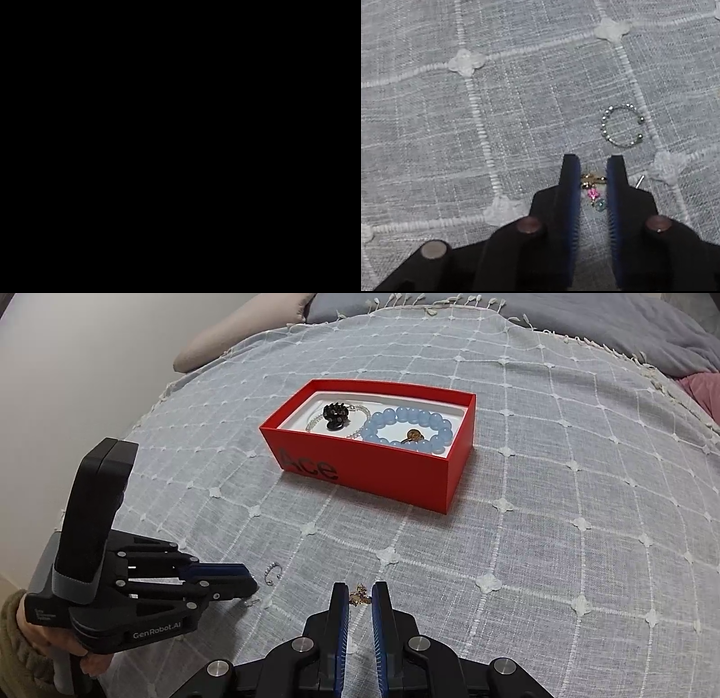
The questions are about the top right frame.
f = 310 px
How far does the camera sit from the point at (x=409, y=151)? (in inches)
roughly 5.0 in
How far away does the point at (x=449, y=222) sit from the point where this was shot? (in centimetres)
roughly 12.1 cm
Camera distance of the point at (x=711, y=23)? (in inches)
roughly 5.5 in
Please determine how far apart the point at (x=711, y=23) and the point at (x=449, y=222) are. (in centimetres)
roughly 16.3 cm
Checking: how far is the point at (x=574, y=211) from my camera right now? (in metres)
roughly 0.094 m
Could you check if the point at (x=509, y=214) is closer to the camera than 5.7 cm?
no
